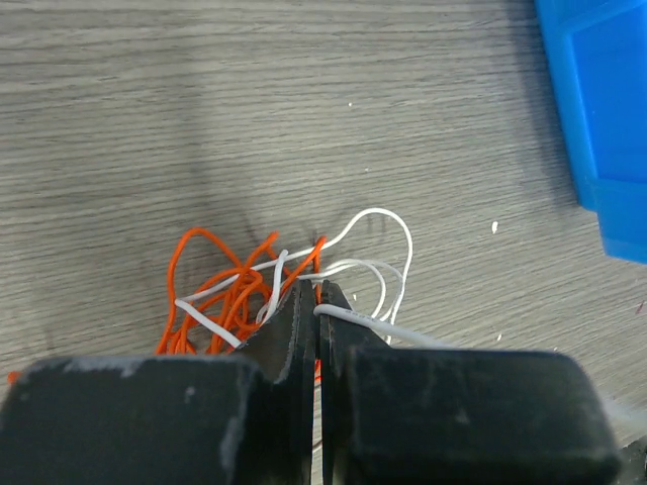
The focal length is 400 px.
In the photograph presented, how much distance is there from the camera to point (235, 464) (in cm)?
3.1

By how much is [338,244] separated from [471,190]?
0.070 m

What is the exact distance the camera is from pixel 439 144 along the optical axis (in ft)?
0.560

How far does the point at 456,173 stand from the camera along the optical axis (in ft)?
0.582

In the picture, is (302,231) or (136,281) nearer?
(136,281)

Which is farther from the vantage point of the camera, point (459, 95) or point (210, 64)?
point (459, 95)

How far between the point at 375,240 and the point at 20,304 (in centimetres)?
12.6

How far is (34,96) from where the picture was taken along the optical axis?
113 mm

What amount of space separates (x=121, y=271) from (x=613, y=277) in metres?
0.268

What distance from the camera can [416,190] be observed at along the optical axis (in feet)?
0.561

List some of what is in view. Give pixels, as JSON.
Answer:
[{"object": "orange cable", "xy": [217, 278]}, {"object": "taut white cable", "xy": [354, 319]}]

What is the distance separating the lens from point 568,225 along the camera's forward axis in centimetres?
21.5

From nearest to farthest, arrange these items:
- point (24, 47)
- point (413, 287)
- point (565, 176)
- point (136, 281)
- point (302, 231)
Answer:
point (24, 47) < point (136, 281) < point (302, 231) < point (413, 287) < point (565, 176)

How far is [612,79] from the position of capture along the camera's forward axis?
5.80 inches

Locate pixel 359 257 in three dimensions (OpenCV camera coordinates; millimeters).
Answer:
(15, 5, 166)

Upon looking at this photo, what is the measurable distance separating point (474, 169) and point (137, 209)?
0.464 ft

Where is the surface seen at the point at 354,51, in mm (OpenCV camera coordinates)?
(11, -72, 147)

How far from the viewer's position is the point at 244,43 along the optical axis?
0.132 m
